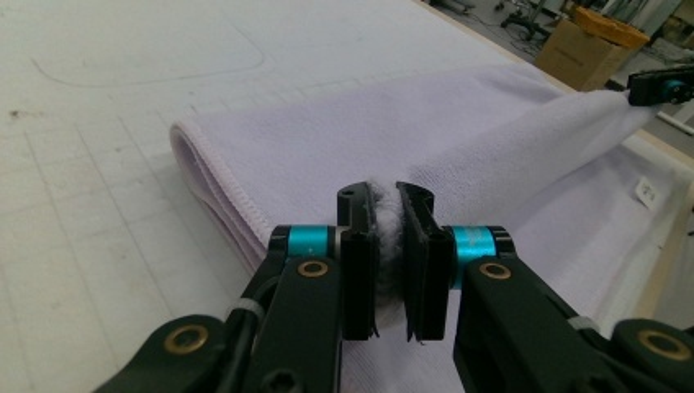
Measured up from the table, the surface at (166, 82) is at 0.000 metres.
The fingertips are 0.052 metres off the table.
